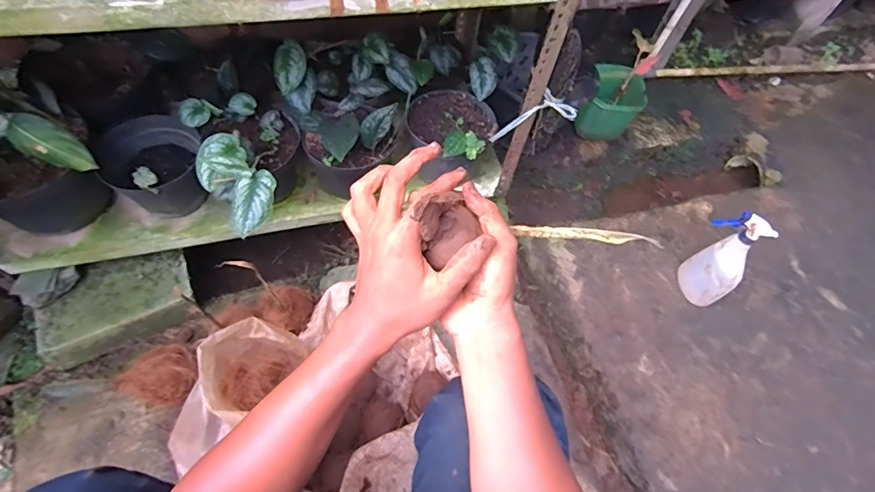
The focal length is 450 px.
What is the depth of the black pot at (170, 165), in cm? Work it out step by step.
Edges: (92, 147), (199, 147)
Physical size ≈ 19.6 cm
Apparent size = 199 - 92 = 107 px
Distance = focal length · physical size / apparent size = 450 · 19.6 / 107 = 82.4 cm
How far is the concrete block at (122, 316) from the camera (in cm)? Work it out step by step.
Edges: (35, 336), (188, 273)
Physical size ≈ 32.4 cm
Apparent size = √((188 - 35)² + (336 - 273)²) = 165 px
Distance = focal length · physical size / apparent size = 450 · 32.4 / 165 = 88.4 cm
